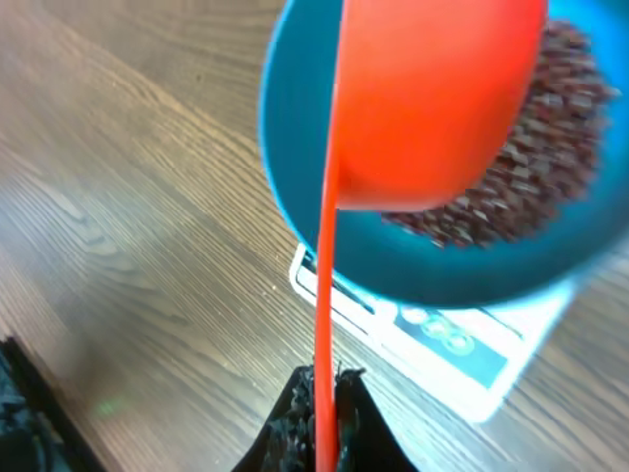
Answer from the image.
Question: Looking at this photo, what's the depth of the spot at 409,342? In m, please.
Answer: 0.252 metres

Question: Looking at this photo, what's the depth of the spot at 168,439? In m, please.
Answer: 0.392 metres

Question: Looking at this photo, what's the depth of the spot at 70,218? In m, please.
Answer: 0.472 metres

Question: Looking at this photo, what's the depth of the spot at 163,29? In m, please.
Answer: 0.391 metres

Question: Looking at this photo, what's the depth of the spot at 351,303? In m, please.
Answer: 0.272 metres

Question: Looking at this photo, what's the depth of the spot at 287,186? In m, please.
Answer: 0.200 metres

